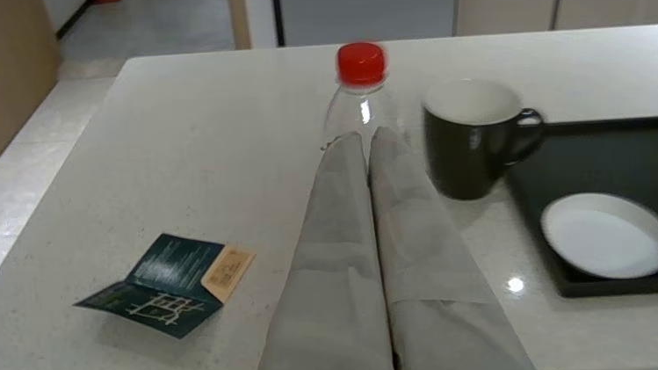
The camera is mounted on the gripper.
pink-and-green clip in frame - No
